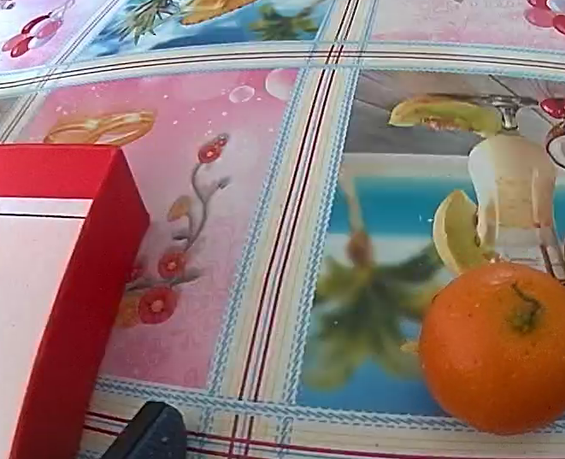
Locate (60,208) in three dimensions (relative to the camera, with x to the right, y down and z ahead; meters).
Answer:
(-0.075, -0.008, 0.164)

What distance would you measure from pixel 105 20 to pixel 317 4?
0.121 m

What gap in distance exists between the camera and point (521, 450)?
9.8 centimetres

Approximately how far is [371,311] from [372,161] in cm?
5.3

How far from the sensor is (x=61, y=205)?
0.540ft

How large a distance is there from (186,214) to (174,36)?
0.116m

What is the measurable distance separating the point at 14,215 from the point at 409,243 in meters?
0.133

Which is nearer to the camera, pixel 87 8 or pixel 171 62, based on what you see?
pixel 171 62

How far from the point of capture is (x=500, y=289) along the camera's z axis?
9.2cm

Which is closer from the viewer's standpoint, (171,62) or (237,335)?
(237,335)

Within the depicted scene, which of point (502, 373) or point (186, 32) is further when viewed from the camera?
point (186, 32)

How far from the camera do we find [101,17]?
271 millimetres

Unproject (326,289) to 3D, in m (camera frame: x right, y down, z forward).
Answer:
(0.011, 0.015, 0.134)

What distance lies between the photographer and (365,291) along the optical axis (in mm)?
132

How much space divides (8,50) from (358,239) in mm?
256

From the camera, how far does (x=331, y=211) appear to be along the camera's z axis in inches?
5.92

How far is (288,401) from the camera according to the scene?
0.117 meters

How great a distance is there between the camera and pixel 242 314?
13.5 cm

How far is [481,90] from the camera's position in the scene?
0.173 meters

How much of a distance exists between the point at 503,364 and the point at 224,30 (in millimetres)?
196

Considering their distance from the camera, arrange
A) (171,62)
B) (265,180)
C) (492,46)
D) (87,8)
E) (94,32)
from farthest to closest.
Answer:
(87,8) → (94,32) → (171,62) → (492,46) → (265,180)

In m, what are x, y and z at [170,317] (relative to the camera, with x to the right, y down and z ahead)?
(-0.031, 0.023, 0.139)

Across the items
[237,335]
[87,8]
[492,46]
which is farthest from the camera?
[87,8]
